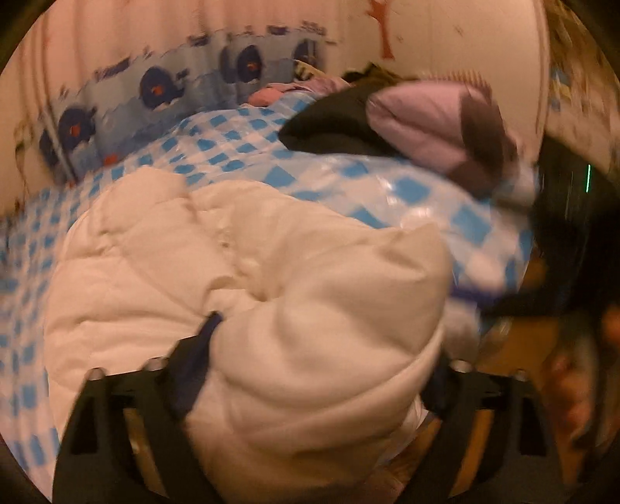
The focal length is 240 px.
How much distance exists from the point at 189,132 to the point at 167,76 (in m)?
0.449

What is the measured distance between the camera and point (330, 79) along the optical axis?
88.8 cm

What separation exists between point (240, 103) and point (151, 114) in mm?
433

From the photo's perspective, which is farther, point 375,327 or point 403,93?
point 403,93

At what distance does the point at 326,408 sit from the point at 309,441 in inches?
0.59

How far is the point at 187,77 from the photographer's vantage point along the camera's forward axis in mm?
776

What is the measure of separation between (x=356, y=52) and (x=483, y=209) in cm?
154.7

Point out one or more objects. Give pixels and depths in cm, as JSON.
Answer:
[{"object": "dark garment", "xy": [329, 128], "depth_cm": 48.9}, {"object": "bed", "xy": [407, 186], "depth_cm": 33.8}]

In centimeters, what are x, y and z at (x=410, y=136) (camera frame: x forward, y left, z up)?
(37.7, -19.1, 21.7)

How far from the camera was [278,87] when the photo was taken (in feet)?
3.073

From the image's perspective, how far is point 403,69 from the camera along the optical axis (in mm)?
1039

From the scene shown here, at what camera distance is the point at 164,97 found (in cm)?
78.3

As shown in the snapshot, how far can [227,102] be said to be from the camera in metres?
0.917

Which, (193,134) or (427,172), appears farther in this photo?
(193,134)

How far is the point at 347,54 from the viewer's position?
1.207 m

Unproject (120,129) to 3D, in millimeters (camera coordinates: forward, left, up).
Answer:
(710, 846, 555)

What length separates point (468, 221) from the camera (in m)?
0.279

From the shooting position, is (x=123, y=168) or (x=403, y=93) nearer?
(x=403, y=93)
